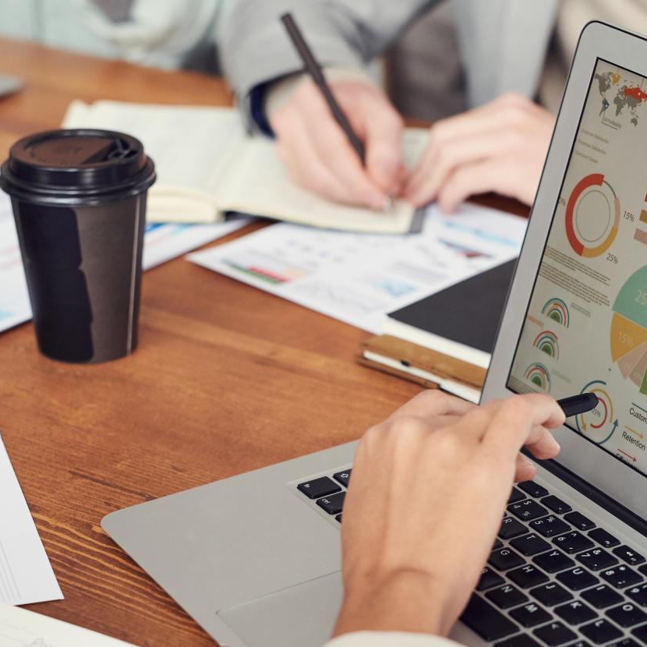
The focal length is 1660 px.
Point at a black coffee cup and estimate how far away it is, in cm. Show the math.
Pixel: (82, 237)
Endpoints: (72, 131), (91, 361)
Span in pixels = sqrt((91 - 72)^2 + (361 - 131)^2) = 231 px
Real span ≈ 12.8 cm
Depth = focal length * real span / span in pixels = 1660 * 12.8 / 231 = 92.0 cm
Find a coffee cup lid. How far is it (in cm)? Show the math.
Pixel: (77, 164)
Endpoints: (2, 164), (153, 162)
Span in pixels = sqrt((153 - 2)^2 + (164 - 162)^2) = 151 px
Real span ≈ 8.3 cm
Depth = focal length * real span / span in pixels = 1660 * 8.3 / 151 = 91.2 cm
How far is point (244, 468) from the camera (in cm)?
87.5
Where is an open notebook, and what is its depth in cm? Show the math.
Pixel: (231, 170)
Endpoints: (65, 118), (414, 222)
Span in pixels = sqrt((414 - 65)^2 + (222 - 118)^2) = 364 px
Real span ≈ 25.7 cm
Depth = focal length * real span / span in pixels = 1660 * 25.7 / 364 = 117.2 cm
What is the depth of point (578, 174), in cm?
84.4
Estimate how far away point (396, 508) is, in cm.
75.9
